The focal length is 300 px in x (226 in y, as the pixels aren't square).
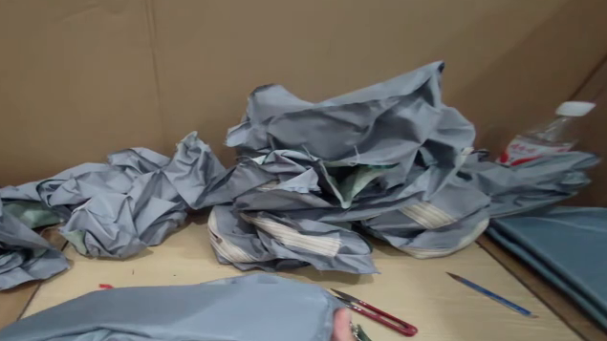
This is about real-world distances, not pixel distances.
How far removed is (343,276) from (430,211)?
0.528ft

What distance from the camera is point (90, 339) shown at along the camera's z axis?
121 mm

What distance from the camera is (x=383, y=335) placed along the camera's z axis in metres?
0.358

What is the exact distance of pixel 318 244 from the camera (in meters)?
0.401

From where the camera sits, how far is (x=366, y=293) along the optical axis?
42.5 cm

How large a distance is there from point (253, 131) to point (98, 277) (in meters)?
0.363

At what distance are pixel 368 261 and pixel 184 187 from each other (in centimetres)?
29.9

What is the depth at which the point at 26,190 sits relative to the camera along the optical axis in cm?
37.7

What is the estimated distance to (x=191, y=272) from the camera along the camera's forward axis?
389mm

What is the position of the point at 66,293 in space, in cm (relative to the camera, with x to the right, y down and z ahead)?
(-29.8, 20.4, 29.4)

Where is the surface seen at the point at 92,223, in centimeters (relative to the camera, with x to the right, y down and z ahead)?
(-27.5, 8.4, 34.3)

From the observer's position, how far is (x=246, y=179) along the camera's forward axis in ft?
1.303

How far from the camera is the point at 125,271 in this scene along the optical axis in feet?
1.186

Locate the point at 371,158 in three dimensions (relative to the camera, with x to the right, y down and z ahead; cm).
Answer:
(6.5, -1.3, 37.6)

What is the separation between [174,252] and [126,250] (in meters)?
0.082

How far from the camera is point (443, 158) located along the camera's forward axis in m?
0.449
